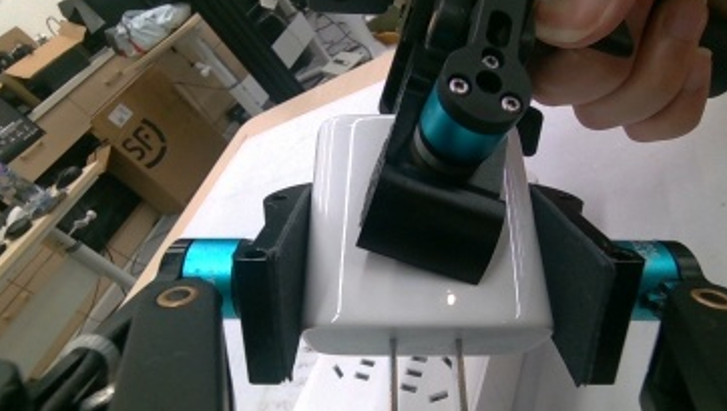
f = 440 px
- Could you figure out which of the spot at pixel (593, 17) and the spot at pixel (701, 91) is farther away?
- The spot at pixel (701, 91)
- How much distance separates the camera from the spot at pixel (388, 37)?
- 2425 mm
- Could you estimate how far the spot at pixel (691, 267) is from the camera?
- 73 mm
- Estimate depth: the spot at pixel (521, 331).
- 79 mm
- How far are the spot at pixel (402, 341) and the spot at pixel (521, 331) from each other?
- 22 mm
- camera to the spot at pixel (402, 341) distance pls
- 85 mm
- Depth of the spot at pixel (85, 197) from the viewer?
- 2439 mm
